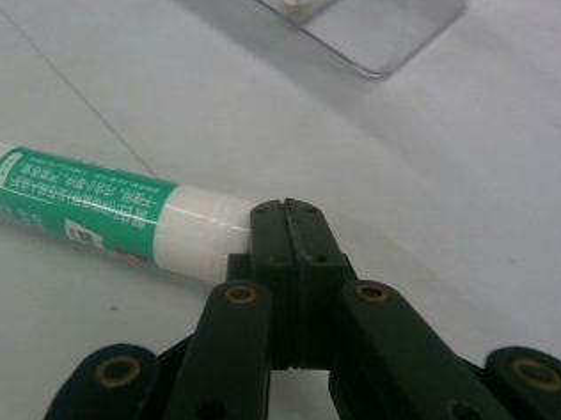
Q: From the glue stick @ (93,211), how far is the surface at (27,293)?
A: 1.6in
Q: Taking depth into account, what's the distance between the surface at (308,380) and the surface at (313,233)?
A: 1.9in
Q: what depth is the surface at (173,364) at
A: 2.3in
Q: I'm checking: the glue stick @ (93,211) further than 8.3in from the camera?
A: No
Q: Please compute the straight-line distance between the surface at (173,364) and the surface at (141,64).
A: 5.3in
